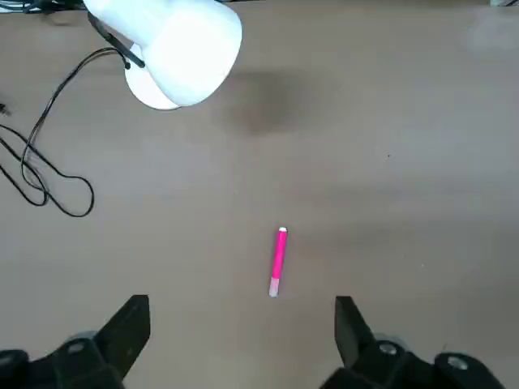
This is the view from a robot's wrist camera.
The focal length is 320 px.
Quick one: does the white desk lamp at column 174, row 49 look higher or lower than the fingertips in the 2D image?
higher

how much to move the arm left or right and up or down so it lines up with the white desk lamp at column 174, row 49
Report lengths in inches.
2.9 left, then 6.7 up

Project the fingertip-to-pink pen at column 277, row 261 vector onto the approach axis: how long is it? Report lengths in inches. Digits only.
16.7

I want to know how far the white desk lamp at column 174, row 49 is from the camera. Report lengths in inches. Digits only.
11.4

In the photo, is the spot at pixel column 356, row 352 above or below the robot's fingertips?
below

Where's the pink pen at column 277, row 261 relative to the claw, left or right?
right

